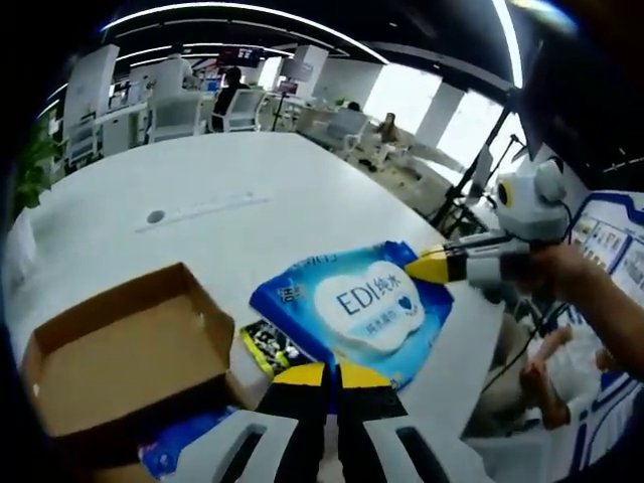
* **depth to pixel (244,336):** 22.5cm
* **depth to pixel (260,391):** 19.1cm
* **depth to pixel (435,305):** 19.6cm
